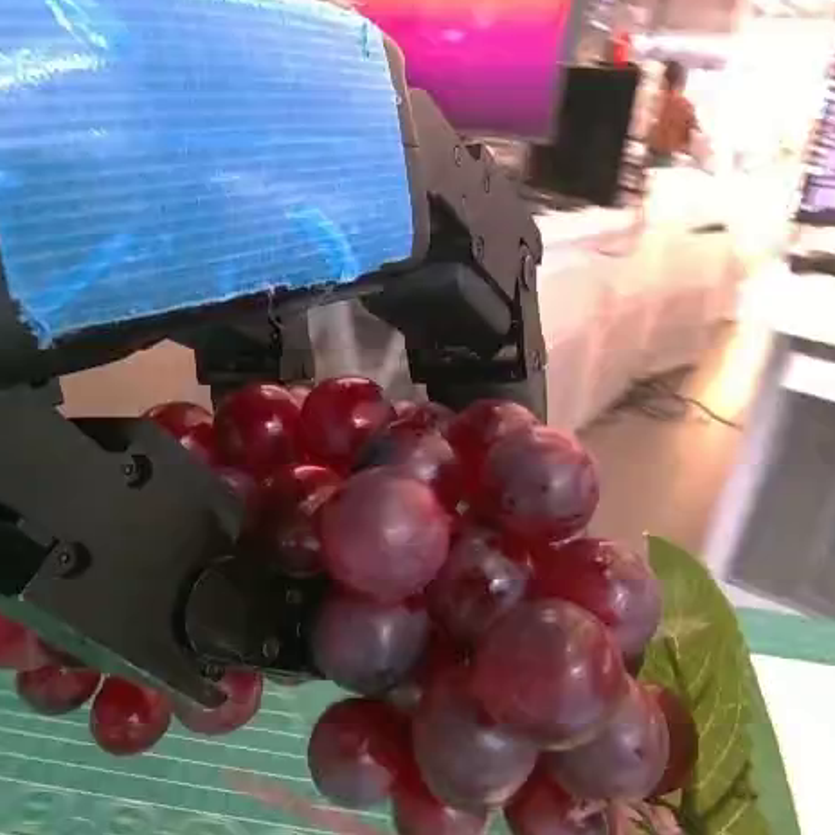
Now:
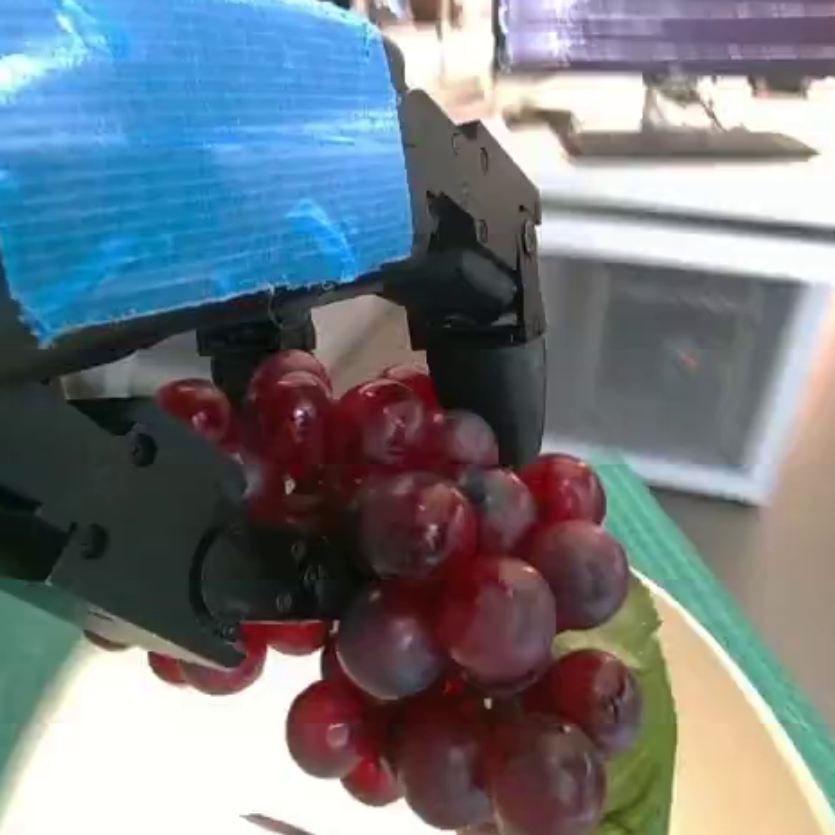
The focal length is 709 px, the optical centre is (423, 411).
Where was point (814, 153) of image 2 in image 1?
out of view
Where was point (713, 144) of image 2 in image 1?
out of view
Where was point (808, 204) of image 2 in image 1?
out of view
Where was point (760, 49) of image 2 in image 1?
out of view
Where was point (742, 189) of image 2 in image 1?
out of view
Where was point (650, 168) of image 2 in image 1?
out of view
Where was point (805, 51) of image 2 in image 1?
out of view
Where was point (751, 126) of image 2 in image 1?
out of view
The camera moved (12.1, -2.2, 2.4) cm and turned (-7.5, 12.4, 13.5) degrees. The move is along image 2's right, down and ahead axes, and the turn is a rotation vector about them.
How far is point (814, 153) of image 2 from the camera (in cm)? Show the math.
In image 1: out of view, so can't triangulate
Estimated depth ≈ 111.6 cm
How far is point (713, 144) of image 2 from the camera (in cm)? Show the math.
In image 1: out of view, so can't triangulate
Estimated depth ≈ 113.2 cm
